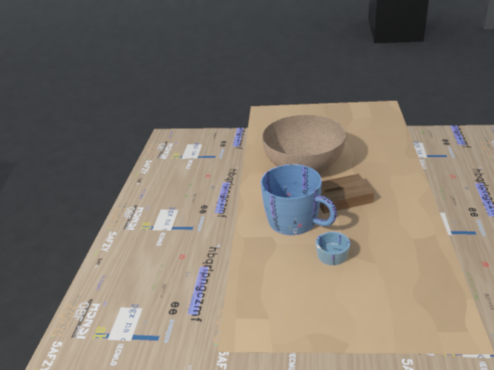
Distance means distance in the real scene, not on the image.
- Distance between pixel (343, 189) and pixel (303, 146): 16.8 centimetres
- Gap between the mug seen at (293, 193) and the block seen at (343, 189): 1.1 centimetres
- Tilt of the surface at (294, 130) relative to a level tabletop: 68 deg
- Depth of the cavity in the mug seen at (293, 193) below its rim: 7.4 centimetres
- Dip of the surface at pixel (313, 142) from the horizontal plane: 44 deg
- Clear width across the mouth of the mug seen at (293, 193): 9.0 centimetres
